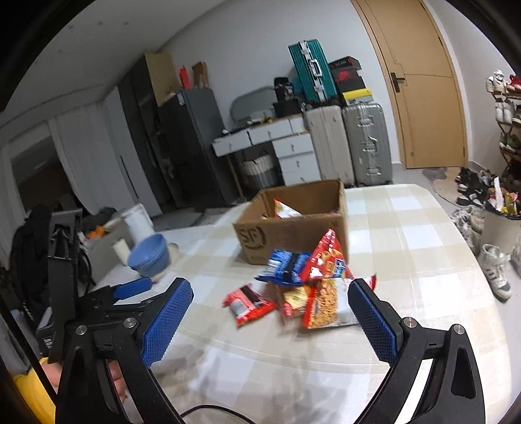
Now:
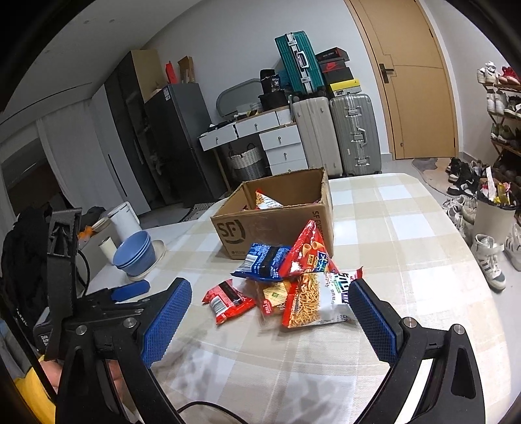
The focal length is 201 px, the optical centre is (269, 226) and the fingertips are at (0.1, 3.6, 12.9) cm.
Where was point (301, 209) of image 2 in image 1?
[320, 219]
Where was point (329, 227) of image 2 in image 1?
[346, 236]
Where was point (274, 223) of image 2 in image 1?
[295, 231]
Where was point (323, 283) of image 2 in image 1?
[341, 287]
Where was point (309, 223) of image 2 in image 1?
[328, 232]
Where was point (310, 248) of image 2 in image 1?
[329, 255]
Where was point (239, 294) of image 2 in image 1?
[260, 297]
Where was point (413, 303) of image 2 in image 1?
[421, 308]
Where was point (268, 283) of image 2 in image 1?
[290, 287]
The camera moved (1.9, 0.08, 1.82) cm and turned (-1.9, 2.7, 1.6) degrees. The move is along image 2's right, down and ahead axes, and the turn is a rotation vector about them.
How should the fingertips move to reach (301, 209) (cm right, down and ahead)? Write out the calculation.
Same point in image 1: (320, 219)
Lens distortion: small
Corrected for the turn = (320, 219) rotated by (1.9, -2.7, -1.6) degrees = (310, 211)
Parallax in x = 310 - 301 = 9 px, too small to triangulate
Depth by eye ≈ 28.6 cm
Right of the camera = (x - centre x) × depth / focal length = (301 - 269) × 28.6 / 201 = 4.6 cm
Down from the camera = (y - centre y) × depth / focal length = (209 - 226) × 28.6 / 201 = -2.4 cm
Offset = (right, down, depth) - fingertips = (4.6, -2.4, 28.6) - (0.1, 3.6, 12.9) = (4.5, -6.0, 15.7) cm
Would the fingertips close on that exact spot? no
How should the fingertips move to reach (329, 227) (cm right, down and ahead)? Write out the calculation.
Same point in image 1: (346, 236)
Lens distortion: small
Corrected for the turn = (346, 236) rotated by (1.9, -2.7, -1.6) degrees = (335, 227)
Parallax in x = 335 - 329 = 6 px, too small to triangulate
Depth by eye ≈ 29.6 cm
Right of the camera ≈ 9.1 cm
Down from the camera ≈ 0.1 cm
Offset = (right, down, depth) - fingertips = (9.1, 0.1, 29.6) - (0.1, 3.6, 12.9) = (9.0, -3.5, 16.7) cm
Would the fingertips close on that exact spot? no
